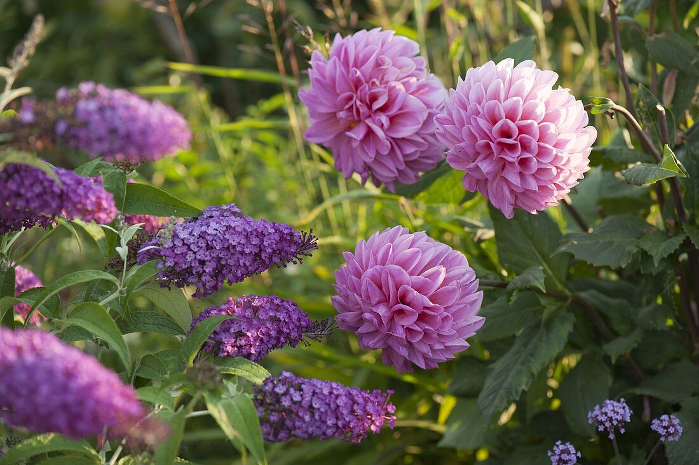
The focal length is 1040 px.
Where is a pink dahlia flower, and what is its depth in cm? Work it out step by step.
Location: (375, 107)
Endpoints: (343, 37), (409, 182)
Apparent size = sqrt((409 - 343)^2 + (182 - 37)^2) = 159 px
Real size ≈ 11.5 cm
Distance from the camera = focal length * real size / apparent size = 1040 * 11.5 / 159 = 75.2 cm
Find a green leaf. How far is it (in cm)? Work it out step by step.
Location: (523, 363)
Endpoints: (481, 410), (569, 314)
Apparent size = sqrt((569 - 481)^2 + (410 - 314)^2) = 130 px
Real size ≈ 9.5 cm
Distance from the camera = focal length * real size / apparent size = 1040 * 9.5 / 130 = 76.0 cm
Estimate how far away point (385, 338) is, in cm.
68.7
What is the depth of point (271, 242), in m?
0.658
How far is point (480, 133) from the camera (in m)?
0.673
